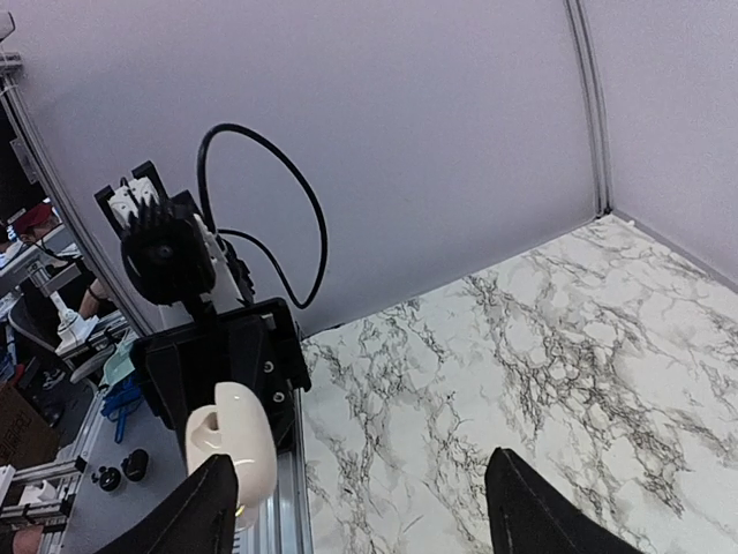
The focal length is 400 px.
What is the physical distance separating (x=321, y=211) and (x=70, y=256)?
593mm

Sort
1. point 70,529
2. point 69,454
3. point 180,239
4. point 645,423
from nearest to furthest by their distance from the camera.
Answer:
point 180,239, point 645,423, point 70,529, point 69,454

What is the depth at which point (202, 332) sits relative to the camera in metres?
0.205

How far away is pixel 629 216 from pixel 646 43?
37.1 cm

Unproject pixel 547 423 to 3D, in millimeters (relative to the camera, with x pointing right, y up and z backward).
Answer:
(228, -179, -423)

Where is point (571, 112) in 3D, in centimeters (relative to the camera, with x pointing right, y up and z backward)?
(43.4, 33.2, -68.9)

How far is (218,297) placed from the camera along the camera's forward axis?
22.3 centimetres

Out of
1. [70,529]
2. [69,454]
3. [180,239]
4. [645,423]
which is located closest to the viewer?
[180,239]

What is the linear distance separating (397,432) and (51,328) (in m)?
1.434

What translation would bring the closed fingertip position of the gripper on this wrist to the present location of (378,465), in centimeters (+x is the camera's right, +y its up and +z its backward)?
(2.3, -18.8, -36.9)

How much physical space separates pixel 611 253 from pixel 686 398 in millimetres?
337

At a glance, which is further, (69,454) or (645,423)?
(69,454)

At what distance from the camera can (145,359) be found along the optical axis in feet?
0.676

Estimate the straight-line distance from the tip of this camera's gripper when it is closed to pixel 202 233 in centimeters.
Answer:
13.8

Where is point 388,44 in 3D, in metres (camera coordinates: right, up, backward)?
(0.048, 0.383, -0.586)

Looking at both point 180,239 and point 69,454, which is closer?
point 180,239

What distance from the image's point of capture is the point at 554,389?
1.504 feet

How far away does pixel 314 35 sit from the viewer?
560mm

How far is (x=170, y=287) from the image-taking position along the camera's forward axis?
0.183 meters

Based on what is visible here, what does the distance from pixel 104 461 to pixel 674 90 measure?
1.226 metres

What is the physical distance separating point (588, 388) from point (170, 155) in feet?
2.383

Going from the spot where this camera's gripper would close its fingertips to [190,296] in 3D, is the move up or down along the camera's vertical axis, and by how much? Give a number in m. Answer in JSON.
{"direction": "up", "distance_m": 0.041}

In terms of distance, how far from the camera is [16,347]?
7.701 feet

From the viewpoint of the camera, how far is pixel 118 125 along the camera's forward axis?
561mm

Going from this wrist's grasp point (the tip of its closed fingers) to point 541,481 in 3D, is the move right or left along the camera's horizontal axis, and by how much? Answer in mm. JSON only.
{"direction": "right", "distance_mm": 39}

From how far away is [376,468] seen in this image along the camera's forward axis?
0.460 m
